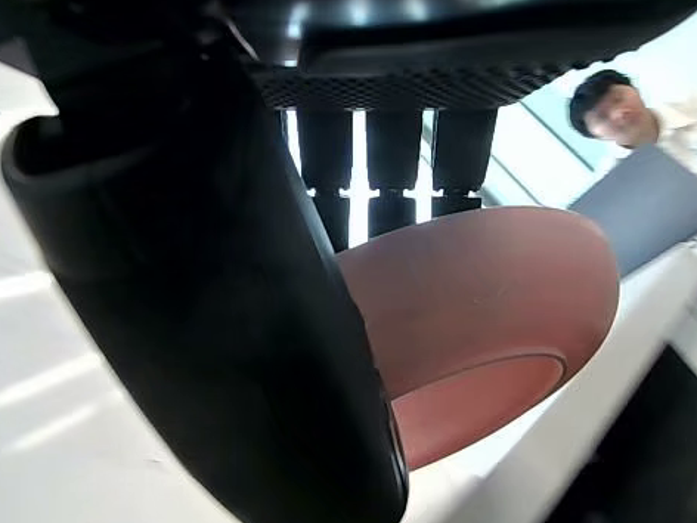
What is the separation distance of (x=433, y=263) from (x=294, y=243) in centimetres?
5.8

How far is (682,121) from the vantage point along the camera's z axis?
1.341m

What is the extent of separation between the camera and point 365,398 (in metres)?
0.069

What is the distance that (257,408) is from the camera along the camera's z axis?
61 millimetres

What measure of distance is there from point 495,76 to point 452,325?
0.061 metres

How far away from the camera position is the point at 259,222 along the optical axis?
5.2cm

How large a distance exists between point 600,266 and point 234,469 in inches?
4.43

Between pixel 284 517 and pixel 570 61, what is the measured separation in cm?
8.0

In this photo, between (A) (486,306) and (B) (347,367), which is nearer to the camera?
(B) (347,367)

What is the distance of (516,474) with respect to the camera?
0.870 feet

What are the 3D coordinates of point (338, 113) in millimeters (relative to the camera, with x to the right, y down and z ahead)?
(-2, -39, 115)

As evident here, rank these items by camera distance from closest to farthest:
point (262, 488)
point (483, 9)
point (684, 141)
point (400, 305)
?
point (483, 9)
point (262, 488)
point (400, 305)
point (684, 141)

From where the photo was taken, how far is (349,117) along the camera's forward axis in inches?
4.80

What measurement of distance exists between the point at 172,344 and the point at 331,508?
0.039 m

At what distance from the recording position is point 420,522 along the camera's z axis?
240 millimetres

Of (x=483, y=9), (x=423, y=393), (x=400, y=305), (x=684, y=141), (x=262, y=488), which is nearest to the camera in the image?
(x=483, y=9)

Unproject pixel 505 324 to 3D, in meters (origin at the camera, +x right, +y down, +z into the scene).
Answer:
(0.040, 0.016, 0.112)

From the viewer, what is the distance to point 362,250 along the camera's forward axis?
10.7 cm

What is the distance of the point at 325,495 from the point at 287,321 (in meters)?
0.032

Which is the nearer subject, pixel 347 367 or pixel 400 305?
pixel 347 367

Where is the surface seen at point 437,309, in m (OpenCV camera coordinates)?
(0.022, 0.012, 0.107)

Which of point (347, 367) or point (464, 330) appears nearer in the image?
point (347, 367)

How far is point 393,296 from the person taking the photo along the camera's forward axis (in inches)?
4.10
